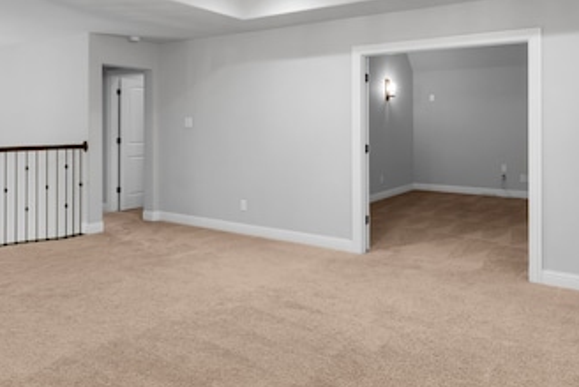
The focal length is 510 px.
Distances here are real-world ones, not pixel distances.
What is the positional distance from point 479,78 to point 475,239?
14.6ft

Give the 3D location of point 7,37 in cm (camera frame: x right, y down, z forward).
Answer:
(-372, -204, 628)

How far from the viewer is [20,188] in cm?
671

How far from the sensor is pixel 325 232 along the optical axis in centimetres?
556

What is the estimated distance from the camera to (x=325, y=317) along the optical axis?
358 cm

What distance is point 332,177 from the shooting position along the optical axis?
17.8 ft

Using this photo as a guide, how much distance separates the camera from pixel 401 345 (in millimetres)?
3164

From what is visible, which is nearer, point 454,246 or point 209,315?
point 209,315

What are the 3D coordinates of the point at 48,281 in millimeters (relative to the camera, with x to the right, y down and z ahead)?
(-1959, 698, 4148)

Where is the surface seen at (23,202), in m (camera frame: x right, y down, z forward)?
(-3.62, 0.11, 6.79)

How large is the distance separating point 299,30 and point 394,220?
298cm

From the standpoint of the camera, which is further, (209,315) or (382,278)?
(382,278)

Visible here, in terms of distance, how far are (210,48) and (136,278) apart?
10.2ft

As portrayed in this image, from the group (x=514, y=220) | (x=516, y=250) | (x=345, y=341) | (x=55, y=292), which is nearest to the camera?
(x=345, y=341)

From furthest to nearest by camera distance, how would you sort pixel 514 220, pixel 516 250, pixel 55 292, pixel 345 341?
pixel 514 220, pixel 516 250, pixel 55 292, pixel 345 341

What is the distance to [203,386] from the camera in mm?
2614

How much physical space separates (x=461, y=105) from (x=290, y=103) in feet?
16.7

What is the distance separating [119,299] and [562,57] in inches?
154

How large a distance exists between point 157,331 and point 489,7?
374 cm

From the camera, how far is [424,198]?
899cm

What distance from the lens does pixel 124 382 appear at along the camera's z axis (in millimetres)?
2620

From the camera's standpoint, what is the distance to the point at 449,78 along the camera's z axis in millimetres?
9666
